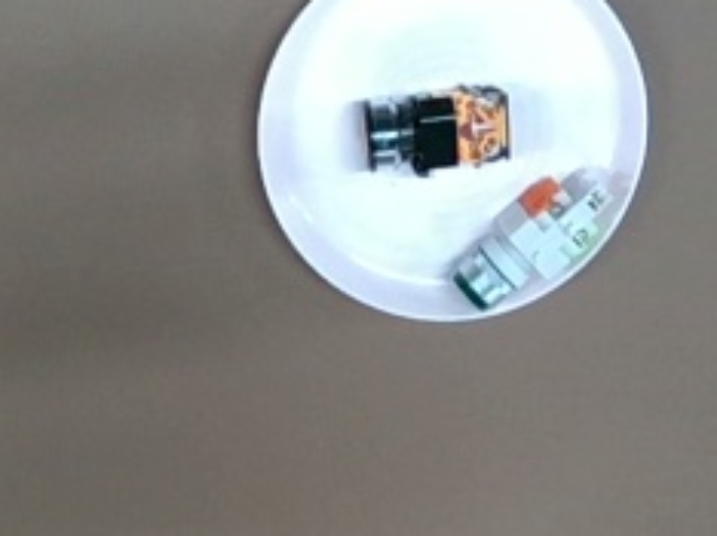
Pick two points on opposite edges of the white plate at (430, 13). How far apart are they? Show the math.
Actual size ≈ 18.5 cm
Opposite edges: (258, 128), (644, 128)
Size in pixels = 644 - 258 = 386 px
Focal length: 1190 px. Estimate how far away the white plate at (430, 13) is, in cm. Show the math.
Distance from the camera = focal length · actual size / size in pixels = 1190 · 18.5 / 386 = 57.0 cm
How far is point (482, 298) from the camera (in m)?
0.576
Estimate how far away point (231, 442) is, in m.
0.626
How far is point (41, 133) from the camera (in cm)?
57.6
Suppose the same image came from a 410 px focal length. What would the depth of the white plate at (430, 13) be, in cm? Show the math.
Distance from the camera = focal length · actual size / size in pixels = 410 · 18.5 / 386 = 19.7 cm
